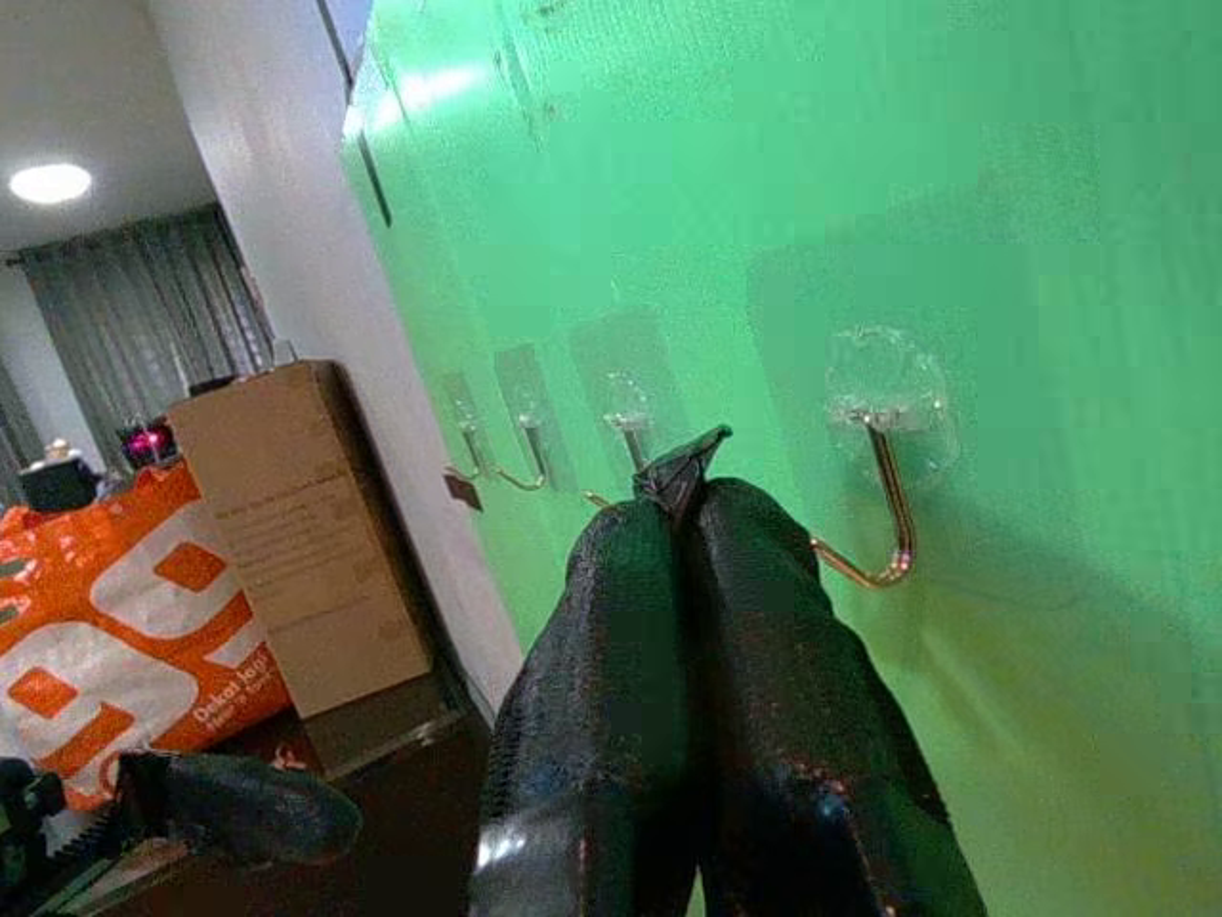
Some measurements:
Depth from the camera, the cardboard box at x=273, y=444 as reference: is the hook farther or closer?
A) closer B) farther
A)
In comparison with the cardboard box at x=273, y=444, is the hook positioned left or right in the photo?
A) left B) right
B)
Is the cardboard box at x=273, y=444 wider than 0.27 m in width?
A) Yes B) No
B)
